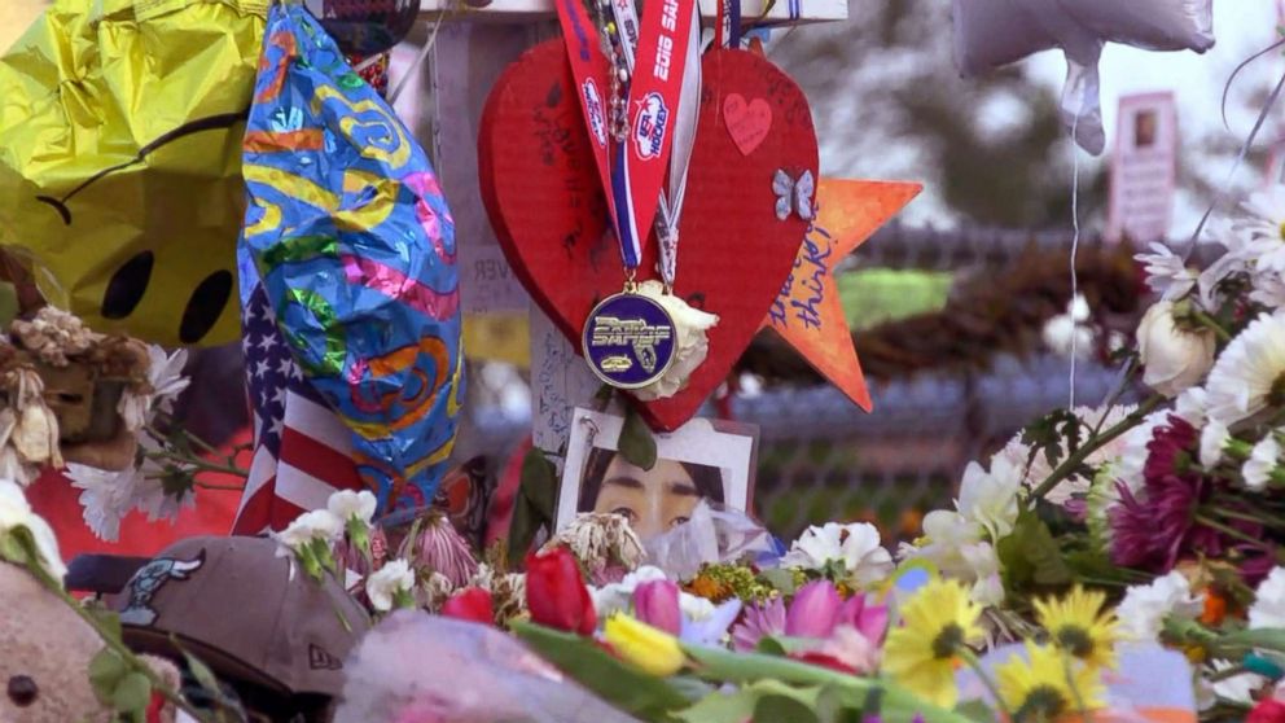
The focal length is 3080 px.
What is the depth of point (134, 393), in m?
2.020
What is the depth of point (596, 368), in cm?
208.7
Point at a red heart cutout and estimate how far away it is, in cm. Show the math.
Location: (711, 214)
Edge pixels: (478, 144), (793, 257)
Apparent span = sqrt((793 - 478)**2 + (257 - 144)**2) = 335 px
Physical span ~ 22.9 cm
Distance = focal length * physical span / apparent span = 3080 * 22.9 / 335 = 210.5 cm
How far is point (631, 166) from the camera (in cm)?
207.7
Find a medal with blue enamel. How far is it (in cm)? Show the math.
Location: (628, 340)
Edge pixels: (626, 290), (632, 388)
Apparent span = sqrt((632 - 626)**2 + (388 - 290)**2) = 98 px
Physical span ~ 6.6 cm
Distance = focal length * physical span / apparent span = 3080 * 6.6 / 98 = 207.4 cm
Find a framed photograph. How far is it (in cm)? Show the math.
Location: (663, 483)
Edge pixels: (562, 478), (754, 465)
Apparent span = sqrt((754 - 562)**2 + (478 - 465)**2) = 192 px
Physical span ~ 13.3 cm
Distance = focal length * physical span / apparent span = 3080 * 13.3 / 192 = 213.4 cm
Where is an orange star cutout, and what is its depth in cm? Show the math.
Location: (818, 281)
Edge pixels: (812, 367), (856, 180)
Apparent span = sqrt((856 - 812)**2 + (367 - 180)**2) = 192 px
Physical span ~ 14.3 cm
Distance = focal length * physical span / apparent span = 3080 * 14.3 / 192 = 229.4 cm
